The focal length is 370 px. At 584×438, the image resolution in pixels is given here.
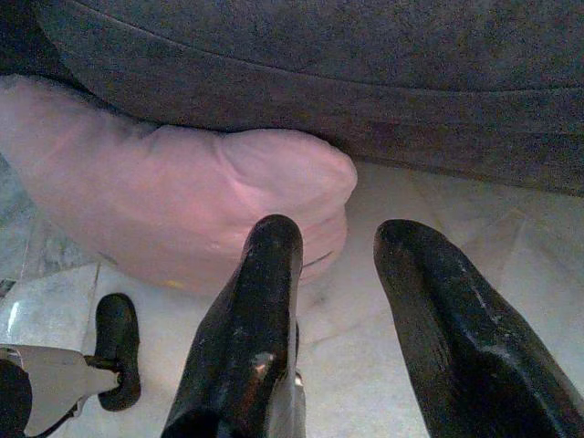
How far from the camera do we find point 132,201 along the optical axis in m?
0.39

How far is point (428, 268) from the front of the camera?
72 millimetres

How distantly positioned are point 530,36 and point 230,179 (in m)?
0.27

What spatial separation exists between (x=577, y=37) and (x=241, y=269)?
279 millimetres

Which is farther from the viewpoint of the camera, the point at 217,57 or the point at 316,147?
the point at 316,147

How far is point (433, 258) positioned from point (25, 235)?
0.82m

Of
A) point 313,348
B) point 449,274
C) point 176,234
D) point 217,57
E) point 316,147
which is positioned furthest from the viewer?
point 313,348

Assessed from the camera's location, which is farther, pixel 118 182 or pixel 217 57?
pixel 118 182

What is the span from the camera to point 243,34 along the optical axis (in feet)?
0.82

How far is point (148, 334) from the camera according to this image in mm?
654

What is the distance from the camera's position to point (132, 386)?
614 mm

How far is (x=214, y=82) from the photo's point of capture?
0.29 m

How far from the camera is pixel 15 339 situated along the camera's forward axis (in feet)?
2.21

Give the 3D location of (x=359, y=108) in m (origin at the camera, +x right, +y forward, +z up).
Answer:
(0.054, 0.290, 0.086)

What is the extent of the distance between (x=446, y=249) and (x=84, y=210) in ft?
1.46

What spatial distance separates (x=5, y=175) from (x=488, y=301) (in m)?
0.89

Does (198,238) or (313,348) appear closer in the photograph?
(198,238)

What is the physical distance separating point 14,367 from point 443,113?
0.47 meters

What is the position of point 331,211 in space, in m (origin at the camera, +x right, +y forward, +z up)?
(0.044, 0.401, 0.006)

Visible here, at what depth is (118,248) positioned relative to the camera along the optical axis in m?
0.47

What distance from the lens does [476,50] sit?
0.24 meters

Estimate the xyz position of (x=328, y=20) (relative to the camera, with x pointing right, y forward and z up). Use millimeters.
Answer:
(24, 238, 129)

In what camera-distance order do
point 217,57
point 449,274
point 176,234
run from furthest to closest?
point 176,234 → point 217,57 → point 449,274
